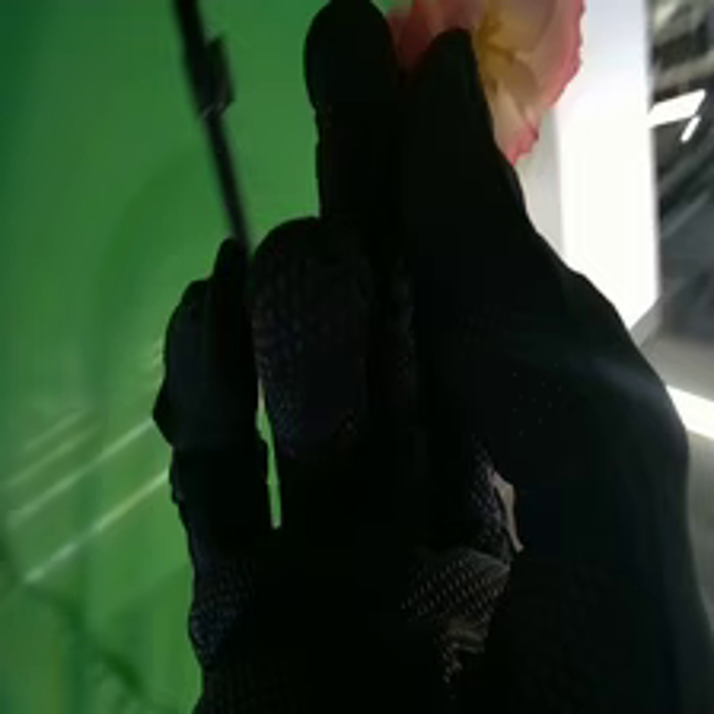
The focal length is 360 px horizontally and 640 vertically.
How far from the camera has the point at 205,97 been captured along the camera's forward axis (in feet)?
0.96

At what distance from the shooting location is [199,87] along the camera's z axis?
293 mm

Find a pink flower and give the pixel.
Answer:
[530, 62]

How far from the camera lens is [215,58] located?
295 millimetres
